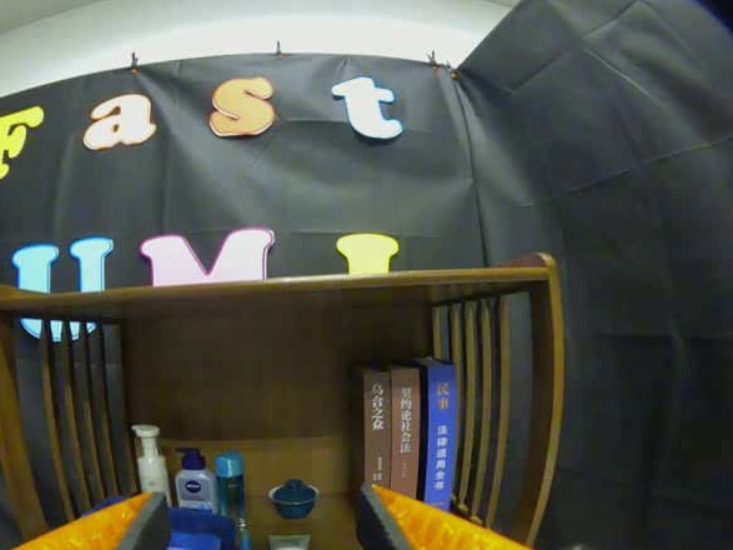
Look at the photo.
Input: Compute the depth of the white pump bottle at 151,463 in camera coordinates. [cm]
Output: 45.9
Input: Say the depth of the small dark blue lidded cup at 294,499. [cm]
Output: 49.2
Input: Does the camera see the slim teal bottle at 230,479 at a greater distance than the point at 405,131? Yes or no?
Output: no
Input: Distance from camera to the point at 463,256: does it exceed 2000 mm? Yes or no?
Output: no
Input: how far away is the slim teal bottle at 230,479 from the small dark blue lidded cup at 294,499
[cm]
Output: 10.0
